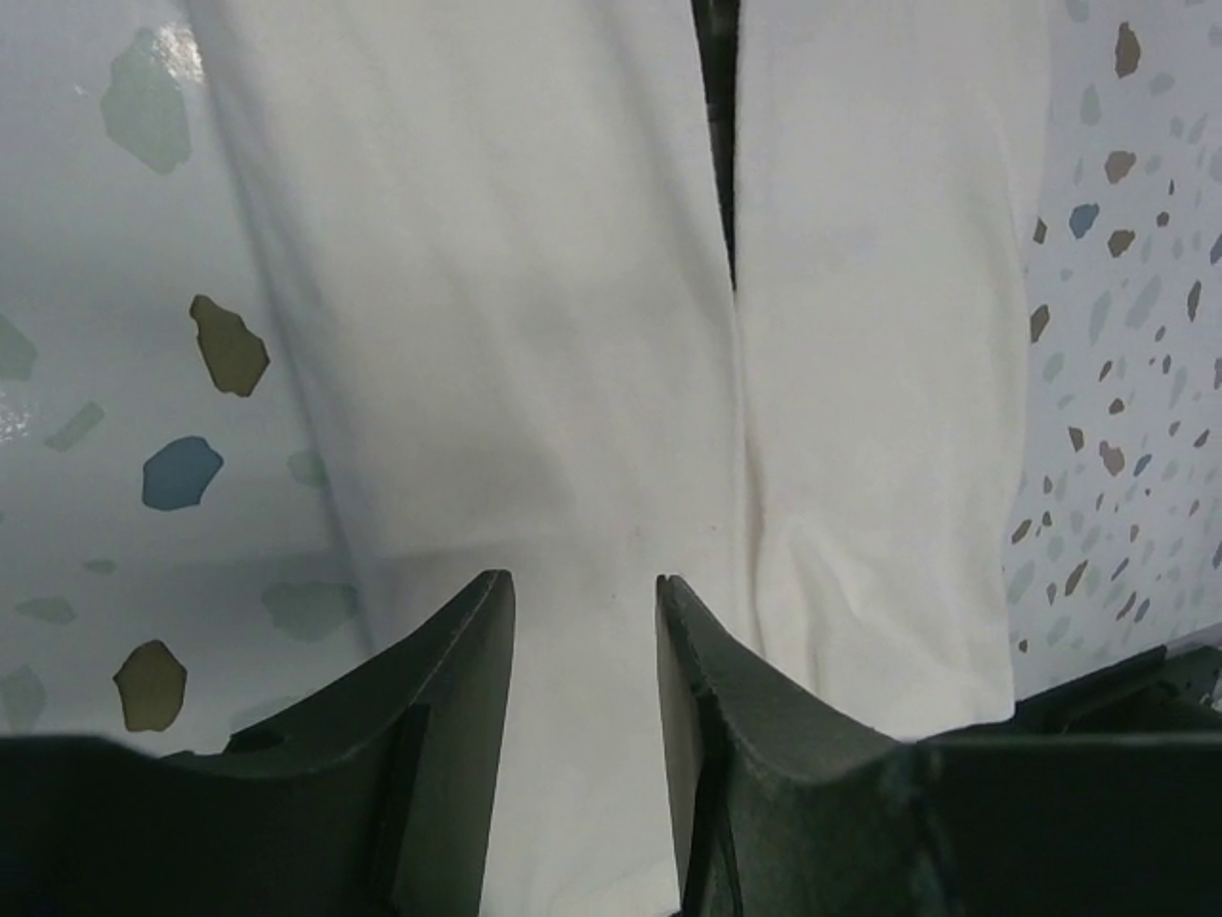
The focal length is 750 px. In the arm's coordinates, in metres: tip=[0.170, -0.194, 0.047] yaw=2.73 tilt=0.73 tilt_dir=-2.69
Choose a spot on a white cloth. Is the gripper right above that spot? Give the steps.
White cloth: pixel (892, 113)
Where the gripper would land: (503, 521)
Gap right in the image ≈ 0.120 m
Gap up in the image ≈ 0.100 m
Image right, in the arm's axes = (cos(yaw), sin(yaw)) = (cos(2.73), sin(2.73)) = (-0.916, 0.400)
Image up, in the arm's axes = (-sin(yaw), cos(yaw)) = (-0.400, -0.916)
Move = gap right × image right + gap up × image up = 0.120 × (-0.916, 0.400) + 0.100 × (-0.400, -0.916) = (-0.150, -0.044) m
Goal = tip + move = (0.170, -0.194) + (-0.150, -0.044) = (0.020, -0.238) m
Distance to move = √((-0.150)² + (-0.044)²) = 0.156 m
Lined up (within 0.02 m)? 0.156 ≥ 0.02, so no
